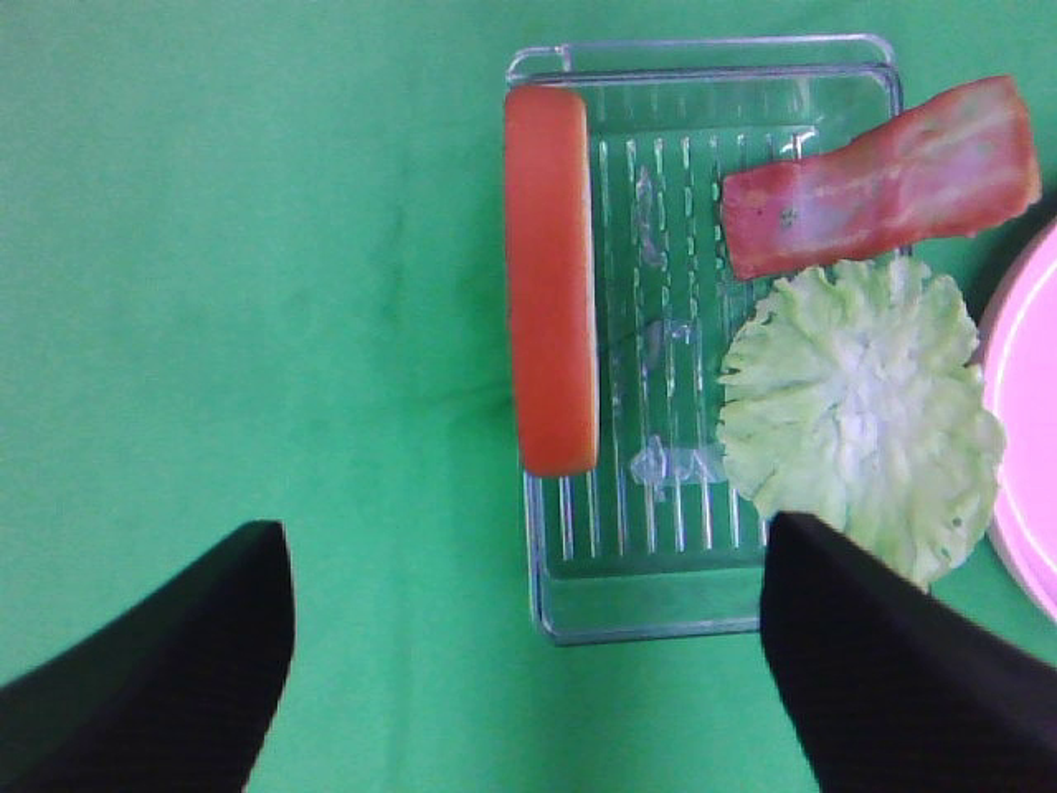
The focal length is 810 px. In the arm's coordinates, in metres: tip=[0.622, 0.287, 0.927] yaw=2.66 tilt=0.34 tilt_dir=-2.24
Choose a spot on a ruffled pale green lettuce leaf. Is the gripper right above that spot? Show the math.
Ruffled pale green lettuce leaf: at (859, 415)
Going straight down, the gripper lands at: (479, 427)
Offset right in the picture ≈ 0.138 m
Offset up in the picture ≈ 0.010 m
Picture right, in the arm's axes = (cos(yaw), sin(yaw)) = (cos(2.66), sin(2.66)) = (-0.886, 0.463)
Picture up, in the arm's axes = (-sin(yaw), cos(yaw)) = (-0.463, -0.886)
Move = offset right × picture right + offset up × picture up = 0.138 × (-0.886, 0.463) + 0.010 × (-0.463, -0.886) = (-0.127, 0.055) m
Target = tip + move = (0.622, 0.287) + (-0.127, 0.055) = (0.495, 0.342) m
Length of the move = √((-0.127)² + 0.055²) = 0.138 m
Lined up (within 0.02 m)? 0.138 ≥ 0.02, so no
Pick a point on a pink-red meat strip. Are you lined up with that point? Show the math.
Pink-red meat strip: at (886, 174)
Going straight down, the gripper lands at: (479, 427)
Offset right in the picture ≈ 0.137 m
Offset up in the picture ≈ 0.095 m
Picture right, in the arm's axes = (cos(yaw), sin(yaw)) = (cos(2.66), sin(2.66)) = (-0.886, 0.463)
Picture up, in the arm's axes = (-sin(yaw), cos(yaw)) = (-0.463, -0.886)
Move = offset right × picture right + offset up × picture up = 0.137 × (-0.886, 0.463) + 0.095 × (-0.463, -0.886) = (-0.165, -0.021) m
Target = tip + move = (0.622, 0.287) + (-0.165, -0.021) = (0.457, 0.266) m
Length of the move = √((-0.165)² + (-0.021)²) = 0.166 m
Lined up (within 0.02 m)? 0.166 ≥ 0.02, so no
